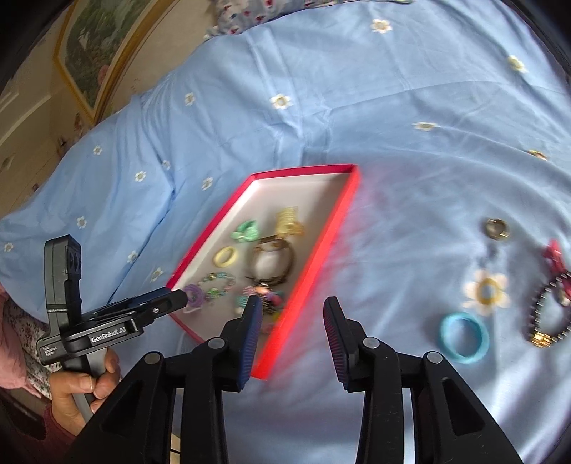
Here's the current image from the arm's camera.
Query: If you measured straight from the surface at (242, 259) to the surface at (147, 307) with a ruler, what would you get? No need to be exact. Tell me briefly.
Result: Taking depth into account, the surface at (242, 259) and the surface at (147, 307) are 15 centimetres apart.
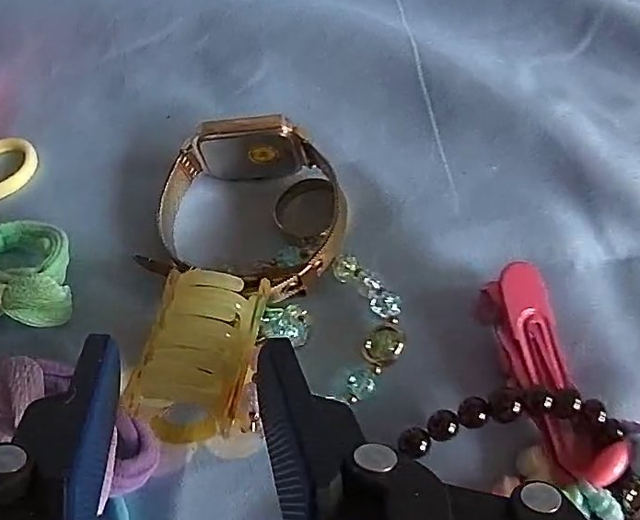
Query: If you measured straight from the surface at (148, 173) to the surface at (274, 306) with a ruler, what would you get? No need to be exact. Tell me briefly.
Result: Taking depth into account, the surface at (148, 173) and the surface at (274, 306) are 7 centimetres apart.
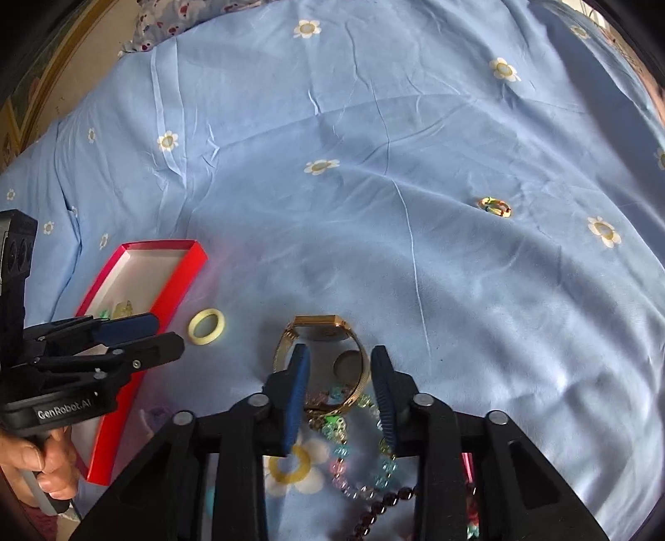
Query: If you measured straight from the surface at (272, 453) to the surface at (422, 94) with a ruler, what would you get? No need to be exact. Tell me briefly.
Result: Taking depth into account, the surface at (272, 453) and the surface at (422, 94) are 41 centimetres apart.
